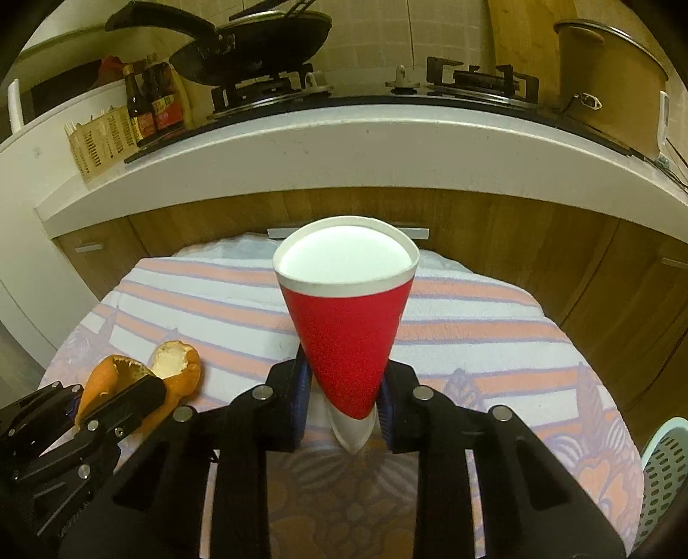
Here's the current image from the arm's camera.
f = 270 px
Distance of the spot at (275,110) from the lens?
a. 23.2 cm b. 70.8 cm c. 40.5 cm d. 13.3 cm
a.
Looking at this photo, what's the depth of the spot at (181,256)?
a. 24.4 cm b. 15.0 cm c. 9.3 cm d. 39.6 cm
a.
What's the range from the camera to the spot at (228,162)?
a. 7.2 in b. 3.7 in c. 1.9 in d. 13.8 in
a.
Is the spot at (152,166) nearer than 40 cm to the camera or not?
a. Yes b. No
a.
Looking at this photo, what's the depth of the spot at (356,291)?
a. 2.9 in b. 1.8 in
a.
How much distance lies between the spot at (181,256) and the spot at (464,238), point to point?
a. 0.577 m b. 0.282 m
b.
